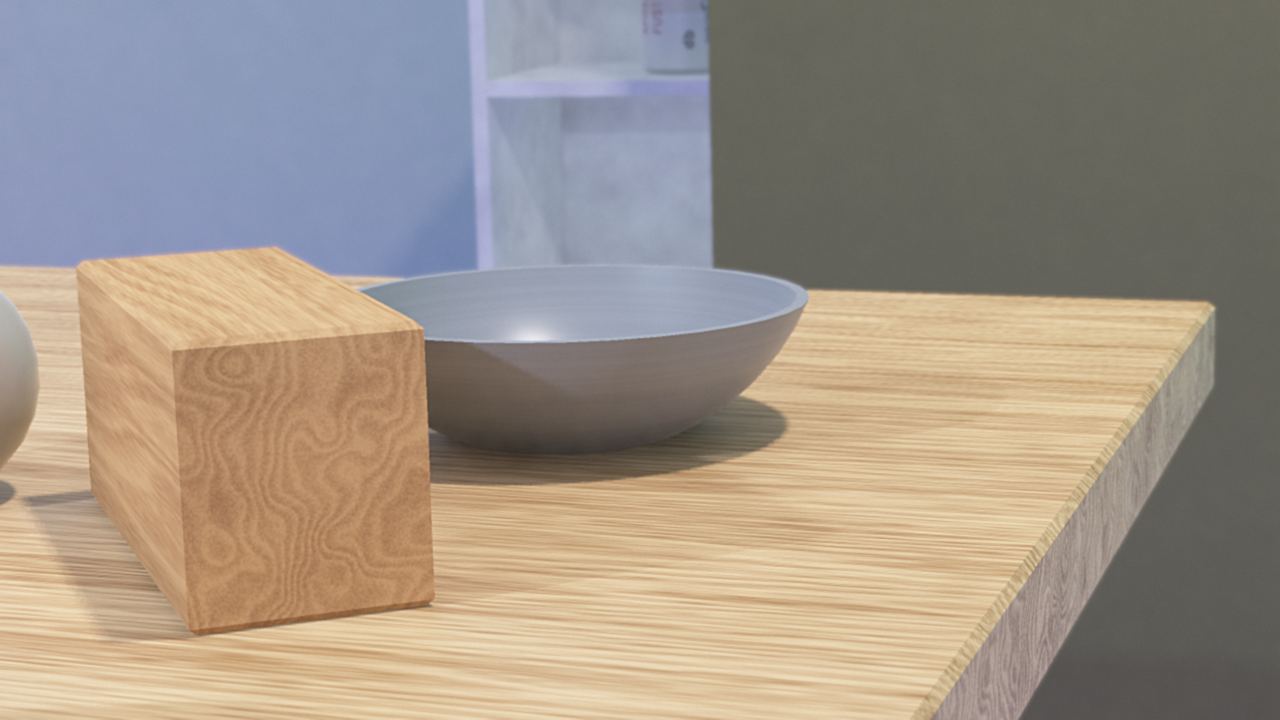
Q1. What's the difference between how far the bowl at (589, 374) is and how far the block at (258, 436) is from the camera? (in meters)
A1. 0.11

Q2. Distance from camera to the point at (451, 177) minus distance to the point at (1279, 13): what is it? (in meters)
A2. 1.72

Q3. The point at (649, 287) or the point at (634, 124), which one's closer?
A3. point at (649, 287)

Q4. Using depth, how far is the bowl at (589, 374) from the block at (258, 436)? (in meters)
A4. 0.13

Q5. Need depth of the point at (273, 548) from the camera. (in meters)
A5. 0.44

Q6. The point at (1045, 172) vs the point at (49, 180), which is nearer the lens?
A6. point at (1045, 172)

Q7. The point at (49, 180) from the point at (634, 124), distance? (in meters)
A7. 0.89

